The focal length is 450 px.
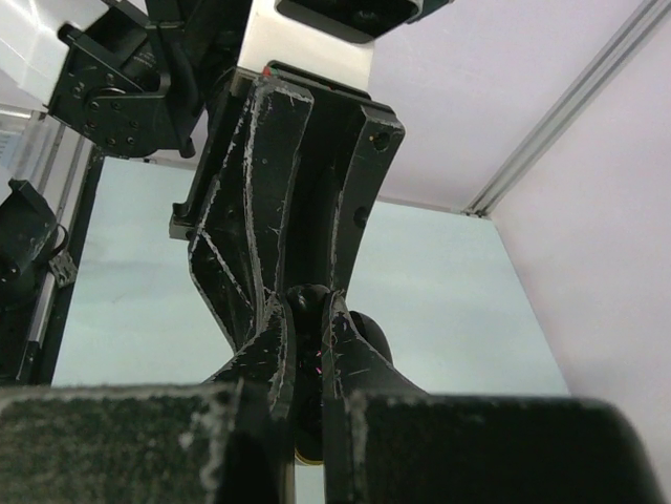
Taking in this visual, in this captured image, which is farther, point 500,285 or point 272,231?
point 500,285

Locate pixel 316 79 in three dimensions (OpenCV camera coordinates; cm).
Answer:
(-0.8, -7.0, 18.2)

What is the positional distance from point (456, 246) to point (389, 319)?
0.24m

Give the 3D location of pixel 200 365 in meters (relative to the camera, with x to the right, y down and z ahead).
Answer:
(-0.155, 0.131, 0.510)

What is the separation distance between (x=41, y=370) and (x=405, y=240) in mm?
552

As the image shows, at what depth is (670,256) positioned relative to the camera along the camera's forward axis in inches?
23.93

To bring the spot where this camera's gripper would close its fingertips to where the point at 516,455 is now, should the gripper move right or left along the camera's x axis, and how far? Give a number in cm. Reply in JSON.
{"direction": "right", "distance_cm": 2.1}

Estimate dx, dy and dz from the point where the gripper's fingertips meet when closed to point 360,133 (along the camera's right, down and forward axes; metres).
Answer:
(0.018, -0.064, 0.029)

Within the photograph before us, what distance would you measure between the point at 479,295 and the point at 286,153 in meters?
0.65

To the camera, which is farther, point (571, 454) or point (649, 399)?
point (649, 399)

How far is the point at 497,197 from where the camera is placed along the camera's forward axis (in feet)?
2.98

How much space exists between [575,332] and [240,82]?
2.323 ft

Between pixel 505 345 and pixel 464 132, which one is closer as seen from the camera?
pixel 505 345

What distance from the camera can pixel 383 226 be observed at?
0.78 m

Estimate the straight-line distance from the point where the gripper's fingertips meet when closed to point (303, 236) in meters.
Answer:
0.04

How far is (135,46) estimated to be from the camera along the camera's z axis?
25.5 cm

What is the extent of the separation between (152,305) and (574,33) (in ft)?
2.32

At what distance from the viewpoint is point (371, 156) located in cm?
18.5

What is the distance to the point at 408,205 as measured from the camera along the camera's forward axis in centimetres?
91.0

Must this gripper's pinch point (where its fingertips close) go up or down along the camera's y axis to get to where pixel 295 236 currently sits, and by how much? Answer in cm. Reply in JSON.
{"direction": "up", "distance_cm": 2.4}

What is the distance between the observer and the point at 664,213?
620mm

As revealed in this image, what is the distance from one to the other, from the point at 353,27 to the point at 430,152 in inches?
26.51

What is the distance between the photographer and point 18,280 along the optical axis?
43.0 cm

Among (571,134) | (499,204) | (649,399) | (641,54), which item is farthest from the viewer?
(499,204)

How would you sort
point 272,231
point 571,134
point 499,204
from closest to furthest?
point 272,231 < point 571,134 < point 499,204

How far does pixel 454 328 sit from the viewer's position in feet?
2.28

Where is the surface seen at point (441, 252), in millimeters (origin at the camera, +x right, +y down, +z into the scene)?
(182, 1, 789)
